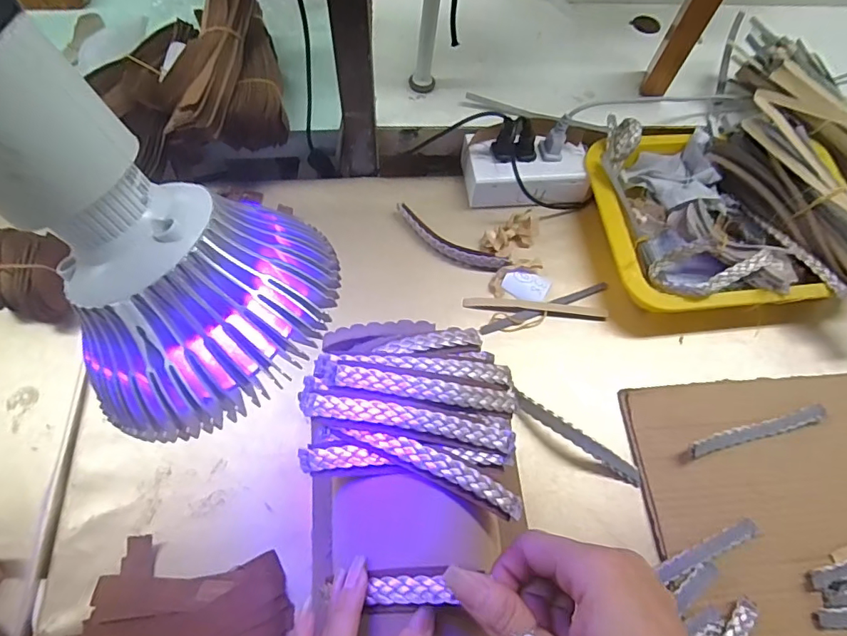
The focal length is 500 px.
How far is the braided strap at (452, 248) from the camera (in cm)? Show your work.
Endpoints: (397, 205), (508, 265)
Physical size ≈ 12.2 cm
Size in pixels = √((508 − 397)² + (265 − 205)²) = 126 px
Distance from the camera = focal length × physical size ÷ size in pixels = 500 × 12.2 ÷ 126 = 48.4 cm
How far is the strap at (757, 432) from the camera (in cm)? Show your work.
Endpoints: (688, 451), (826, 411)
Physical size ≈ 11.8 cm
Size in pixels = √((826 − 688)² + (451 − 411)²) = 144 px
Distance from the camera = focal length × physical size ÷ size in pixels = 500 × 11.8 ÷ 144 = 41.0 cm
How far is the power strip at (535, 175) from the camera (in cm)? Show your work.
Endpoints: (462, 173), (586, 173)
Physical size ≈ 12.7 cm
Size in pixels = 586 − 462 = 124 px
Distance from the camera = focal length × physical size ÷ size in pixels = 500 × 12.7 ÷ 124 = 51.2 cm
